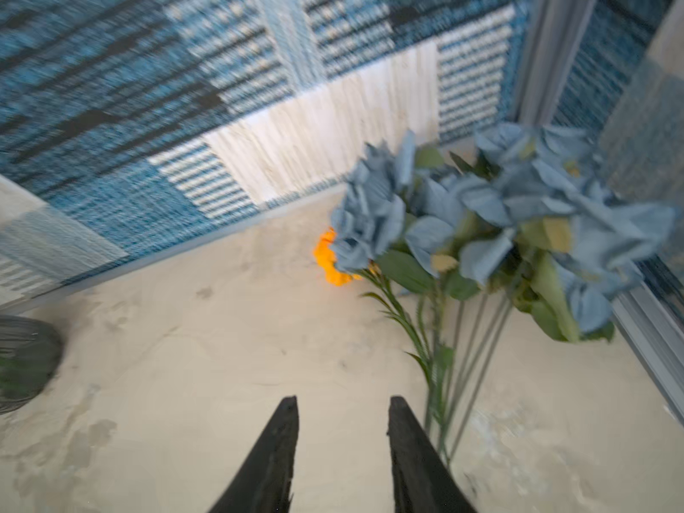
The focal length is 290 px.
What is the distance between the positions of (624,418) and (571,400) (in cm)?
3.0

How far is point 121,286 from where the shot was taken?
15.50 inches

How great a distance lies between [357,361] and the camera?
263 mm

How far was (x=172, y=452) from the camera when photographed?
0.274 meters

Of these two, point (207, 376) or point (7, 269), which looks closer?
point (207, 376)

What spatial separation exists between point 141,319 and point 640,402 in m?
0.481

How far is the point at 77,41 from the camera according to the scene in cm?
22.8

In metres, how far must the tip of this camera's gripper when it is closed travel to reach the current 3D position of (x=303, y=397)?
0.185

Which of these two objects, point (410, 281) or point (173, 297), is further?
point (173, 297)

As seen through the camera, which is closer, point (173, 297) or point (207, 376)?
point (207, 376)

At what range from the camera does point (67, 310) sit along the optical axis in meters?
0.405

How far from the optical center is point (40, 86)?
24.8cm

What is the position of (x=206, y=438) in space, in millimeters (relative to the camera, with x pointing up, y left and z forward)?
(-159, 126, 271)

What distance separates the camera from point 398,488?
8.2 cm

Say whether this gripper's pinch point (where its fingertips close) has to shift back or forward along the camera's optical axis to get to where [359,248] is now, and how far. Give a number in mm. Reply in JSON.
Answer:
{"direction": "forward", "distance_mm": 103}

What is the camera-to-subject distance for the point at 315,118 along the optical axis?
31.4 centimetres

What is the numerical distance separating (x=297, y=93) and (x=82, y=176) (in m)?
0.257

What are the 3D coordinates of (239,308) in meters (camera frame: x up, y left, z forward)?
(-0.055, 0.115, 0.324)

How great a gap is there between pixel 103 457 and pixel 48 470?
2.72 inches

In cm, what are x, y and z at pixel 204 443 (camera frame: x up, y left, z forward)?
(-16.2, 12.7, 26.9)

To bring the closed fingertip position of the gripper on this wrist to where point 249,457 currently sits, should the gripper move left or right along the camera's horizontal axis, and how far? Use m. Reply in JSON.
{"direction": "left", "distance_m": 0.022}

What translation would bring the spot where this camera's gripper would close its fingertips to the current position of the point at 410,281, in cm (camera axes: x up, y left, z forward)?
(3.3, -5.1, 11.7)

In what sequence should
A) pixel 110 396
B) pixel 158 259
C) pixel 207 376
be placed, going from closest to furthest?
pixel 207 376
pixel 110 396
pixel 158 259

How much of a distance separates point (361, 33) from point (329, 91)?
0.182 feet

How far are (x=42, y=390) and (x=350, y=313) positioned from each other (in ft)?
1.284

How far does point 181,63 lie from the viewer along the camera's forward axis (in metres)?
0.253

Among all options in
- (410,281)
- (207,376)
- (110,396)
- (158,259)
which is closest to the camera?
(410,281)
